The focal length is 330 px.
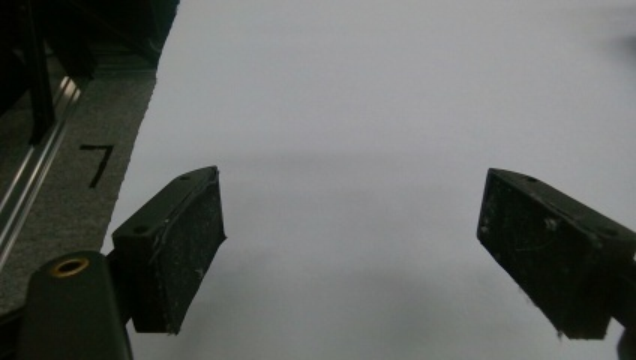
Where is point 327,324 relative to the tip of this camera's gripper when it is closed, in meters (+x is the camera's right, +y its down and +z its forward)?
(-0.006, 0.054, 0.024)

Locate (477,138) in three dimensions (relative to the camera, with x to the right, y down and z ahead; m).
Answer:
(0.100, -0.026, 0.203)

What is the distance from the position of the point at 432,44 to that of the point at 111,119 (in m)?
1.175

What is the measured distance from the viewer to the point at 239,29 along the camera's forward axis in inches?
10.66

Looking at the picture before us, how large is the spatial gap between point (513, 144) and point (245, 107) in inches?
6.80

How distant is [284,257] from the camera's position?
15.5 centimetres

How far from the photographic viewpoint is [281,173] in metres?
0.185

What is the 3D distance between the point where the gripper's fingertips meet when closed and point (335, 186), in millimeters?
67

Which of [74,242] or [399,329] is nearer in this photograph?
[399,329]

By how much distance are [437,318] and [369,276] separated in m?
0.033

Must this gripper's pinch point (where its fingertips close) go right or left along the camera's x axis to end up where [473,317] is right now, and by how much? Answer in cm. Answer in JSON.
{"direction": "right", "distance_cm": 5.7}

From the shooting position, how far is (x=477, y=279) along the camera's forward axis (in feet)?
0.489

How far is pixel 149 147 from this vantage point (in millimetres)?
198

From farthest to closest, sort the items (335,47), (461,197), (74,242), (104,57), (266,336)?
(104,57) → (74,242) → (335,47) → (461,197) → (266,336)

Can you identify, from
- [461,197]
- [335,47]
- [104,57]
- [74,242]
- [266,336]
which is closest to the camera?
[266,336]

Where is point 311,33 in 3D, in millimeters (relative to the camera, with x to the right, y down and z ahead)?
(-6, -121, 268)

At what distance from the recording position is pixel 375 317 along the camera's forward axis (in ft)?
0.458

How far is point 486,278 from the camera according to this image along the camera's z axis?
150 mm

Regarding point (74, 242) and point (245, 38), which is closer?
point (245, 38)

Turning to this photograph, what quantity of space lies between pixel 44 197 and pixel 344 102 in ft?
3.564

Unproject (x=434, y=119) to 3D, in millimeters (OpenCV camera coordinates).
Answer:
(76, -40, 212)

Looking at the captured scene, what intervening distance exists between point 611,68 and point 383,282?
25.4cm

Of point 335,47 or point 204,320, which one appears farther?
point 335,47

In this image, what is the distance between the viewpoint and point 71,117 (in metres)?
1.116

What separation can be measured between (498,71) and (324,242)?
0.192 m

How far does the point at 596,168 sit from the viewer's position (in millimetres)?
190

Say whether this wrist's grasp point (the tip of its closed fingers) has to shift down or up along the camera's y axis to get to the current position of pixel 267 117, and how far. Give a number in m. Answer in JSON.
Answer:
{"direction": "up", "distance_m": 0.048}
